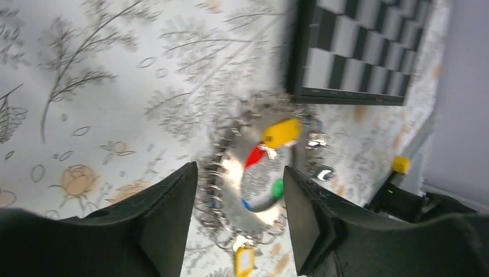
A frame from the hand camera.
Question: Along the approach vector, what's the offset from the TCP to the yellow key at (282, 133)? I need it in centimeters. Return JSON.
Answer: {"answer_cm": 8}

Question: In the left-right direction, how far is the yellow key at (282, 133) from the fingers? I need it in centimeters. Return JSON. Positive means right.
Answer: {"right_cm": 4}

